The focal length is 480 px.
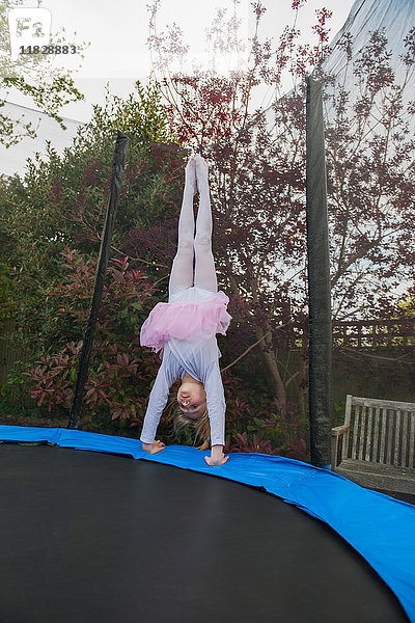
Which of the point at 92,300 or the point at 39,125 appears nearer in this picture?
the point at 92,300

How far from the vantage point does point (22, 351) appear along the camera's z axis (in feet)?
12.3

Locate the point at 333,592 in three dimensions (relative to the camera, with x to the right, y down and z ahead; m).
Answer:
(0.24, 0.53, 0.90)

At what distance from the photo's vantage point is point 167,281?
130 inches

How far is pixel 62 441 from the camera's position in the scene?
7.65 ft

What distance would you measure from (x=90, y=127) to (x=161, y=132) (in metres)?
0.56

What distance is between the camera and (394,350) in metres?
2.28

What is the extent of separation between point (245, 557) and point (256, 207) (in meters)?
2.12

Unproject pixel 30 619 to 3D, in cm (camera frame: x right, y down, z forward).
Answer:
(-28, 48, 75)

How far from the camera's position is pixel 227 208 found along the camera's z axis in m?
2.99

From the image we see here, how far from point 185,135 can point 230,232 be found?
79 centimetres

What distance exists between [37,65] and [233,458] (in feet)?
13.4

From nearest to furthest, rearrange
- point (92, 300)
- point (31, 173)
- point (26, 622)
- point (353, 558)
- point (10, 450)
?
point (26, 622) < point (353, 558) < point (10, 450) < point (92, 300) < point (31, 173)

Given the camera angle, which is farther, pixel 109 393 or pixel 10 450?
pixel 109 393

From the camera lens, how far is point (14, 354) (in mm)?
4117

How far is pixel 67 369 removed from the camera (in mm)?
2980

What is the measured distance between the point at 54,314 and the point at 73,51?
2.48m

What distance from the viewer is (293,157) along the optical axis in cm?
274

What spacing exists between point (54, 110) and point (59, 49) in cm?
63

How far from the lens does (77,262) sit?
2.85 m

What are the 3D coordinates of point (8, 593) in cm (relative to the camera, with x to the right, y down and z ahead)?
(-35, 49, 83)

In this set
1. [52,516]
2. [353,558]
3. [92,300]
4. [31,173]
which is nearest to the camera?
[353,558]
